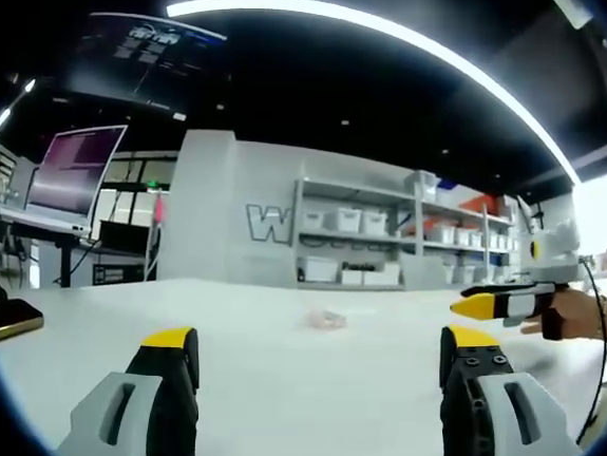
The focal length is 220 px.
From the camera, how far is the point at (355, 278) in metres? 2.52
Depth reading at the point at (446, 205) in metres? 2.69
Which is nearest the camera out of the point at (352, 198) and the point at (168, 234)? point at (168, 234)
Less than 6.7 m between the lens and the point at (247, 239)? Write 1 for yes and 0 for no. 1
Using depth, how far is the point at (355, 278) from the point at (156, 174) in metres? 3.44
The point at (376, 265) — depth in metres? 3.01
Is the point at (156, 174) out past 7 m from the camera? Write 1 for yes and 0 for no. 0
